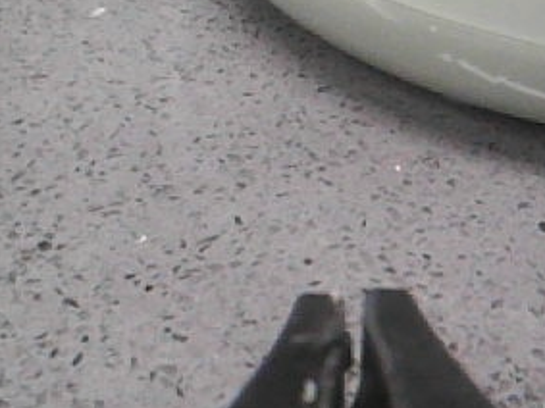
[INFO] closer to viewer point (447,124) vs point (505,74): Point (505,74).
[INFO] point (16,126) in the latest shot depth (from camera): 0.228 m.
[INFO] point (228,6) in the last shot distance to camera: 0.279 m.
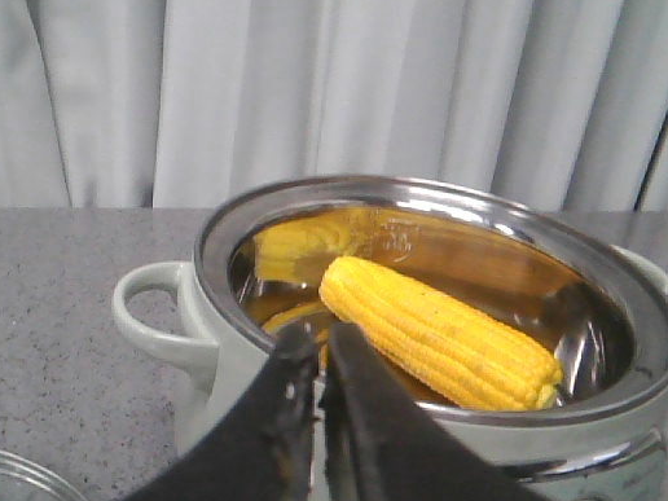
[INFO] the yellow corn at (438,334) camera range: 0.366 m.
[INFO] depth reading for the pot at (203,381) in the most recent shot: 0.283 m.
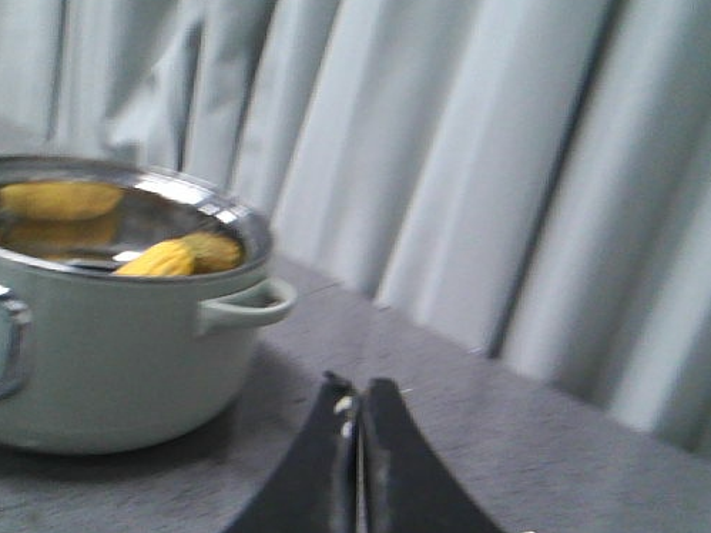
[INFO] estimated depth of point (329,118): 0.813 m.
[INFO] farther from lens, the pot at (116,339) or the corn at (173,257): The corn.
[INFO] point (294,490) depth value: 0.078 m.
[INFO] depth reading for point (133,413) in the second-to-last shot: 0.410 m.
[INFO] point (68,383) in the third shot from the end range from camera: 0.172 m.
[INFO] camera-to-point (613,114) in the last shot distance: 0.659 m.
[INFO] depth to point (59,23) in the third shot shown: 1.069 m.
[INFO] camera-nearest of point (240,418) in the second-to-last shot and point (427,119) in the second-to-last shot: Point (240,418) in the second-to-last shot.
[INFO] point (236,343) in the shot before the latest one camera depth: 0.265 m.
